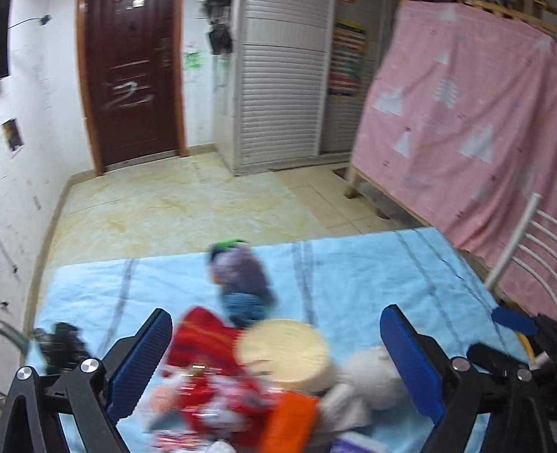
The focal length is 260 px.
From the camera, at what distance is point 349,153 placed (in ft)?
8.13

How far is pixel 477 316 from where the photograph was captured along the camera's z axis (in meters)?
0.26

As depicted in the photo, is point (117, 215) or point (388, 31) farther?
point (388, 31)

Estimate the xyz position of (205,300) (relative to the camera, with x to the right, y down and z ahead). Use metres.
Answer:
(-0.076, 0.077, 0.262)

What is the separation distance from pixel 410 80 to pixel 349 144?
1.21 meters

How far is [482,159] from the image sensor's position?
3.303 feet

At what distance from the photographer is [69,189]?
5.931 feet

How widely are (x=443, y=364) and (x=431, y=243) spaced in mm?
358

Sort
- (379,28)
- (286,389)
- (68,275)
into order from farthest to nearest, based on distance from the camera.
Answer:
(379,28), (68,275), (286,389)

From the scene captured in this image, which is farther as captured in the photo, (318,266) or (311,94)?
(311,94)

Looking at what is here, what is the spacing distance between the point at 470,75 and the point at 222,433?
164.0 cm

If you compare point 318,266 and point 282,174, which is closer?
point 318,266

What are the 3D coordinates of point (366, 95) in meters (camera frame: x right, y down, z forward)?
(0.840, -1.250, 2.200)

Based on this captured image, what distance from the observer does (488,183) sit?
983 millimetres

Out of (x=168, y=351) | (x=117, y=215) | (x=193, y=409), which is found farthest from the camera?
(x=117, y=215)

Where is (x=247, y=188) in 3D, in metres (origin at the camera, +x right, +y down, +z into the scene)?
(-0.231, -0.285, 1.946)

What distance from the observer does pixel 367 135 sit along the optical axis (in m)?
1.60

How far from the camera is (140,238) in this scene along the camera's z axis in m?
1.43

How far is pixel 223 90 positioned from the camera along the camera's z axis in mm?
1835

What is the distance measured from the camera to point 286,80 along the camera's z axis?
1.76 m

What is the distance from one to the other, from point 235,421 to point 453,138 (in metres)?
1.51

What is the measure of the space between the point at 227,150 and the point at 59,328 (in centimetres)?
208.4

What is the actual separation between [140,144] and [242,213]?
1324mm
